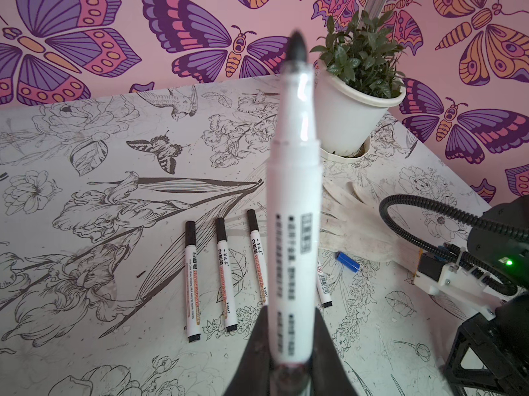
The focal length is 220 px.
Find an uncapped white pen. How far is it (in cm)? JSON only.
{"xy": [295, 191], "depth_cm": 4.8}
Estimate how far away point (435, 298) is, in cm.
35.2
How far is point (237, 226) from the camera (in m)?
0.334
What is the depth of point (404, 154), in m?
0.537
